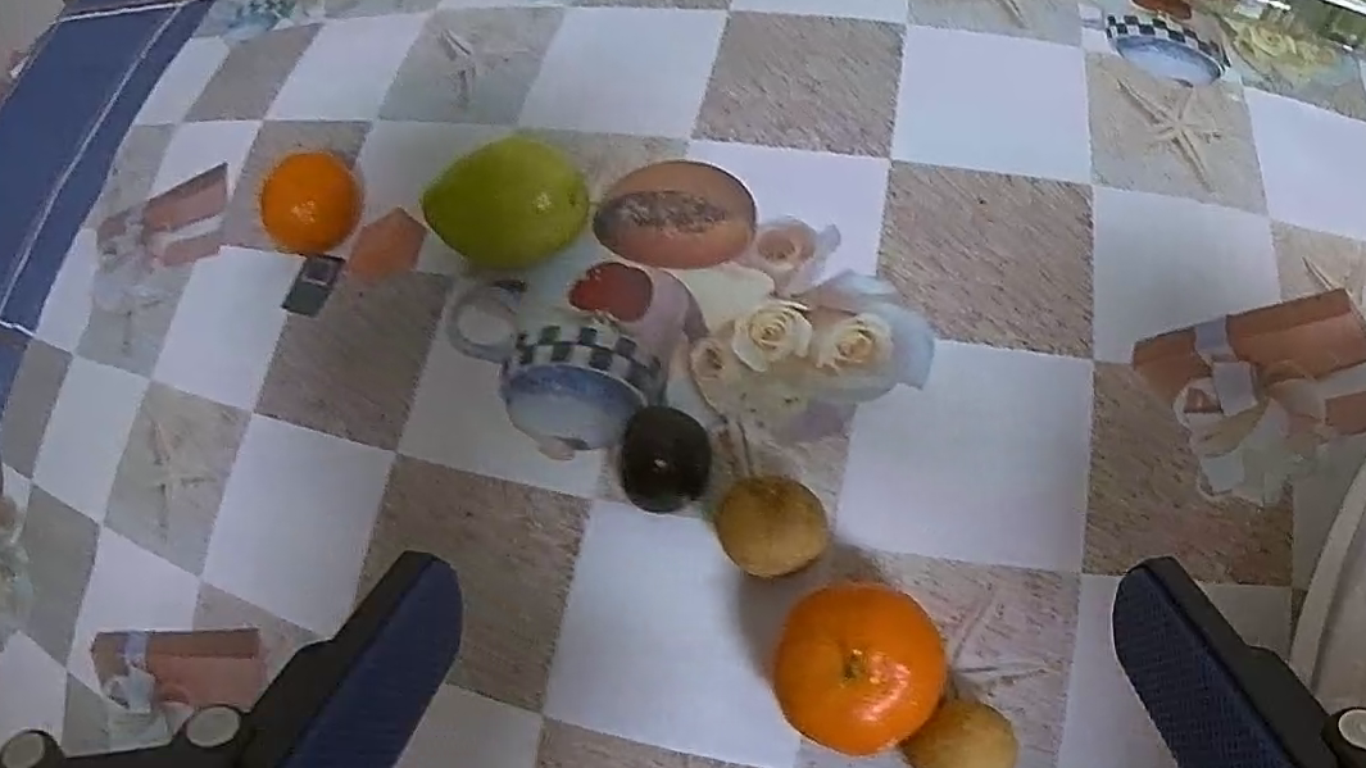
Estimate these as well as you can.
Which one is physically more compact, the round orange seen at (863, 654) or the dark fruit seen at (663, 457)?
=> The dark fruit
Does the round orange seen at (863, 654) need to move down or up in the image so that it reaches the dark fruit seen at (663, 457)?
=> Up
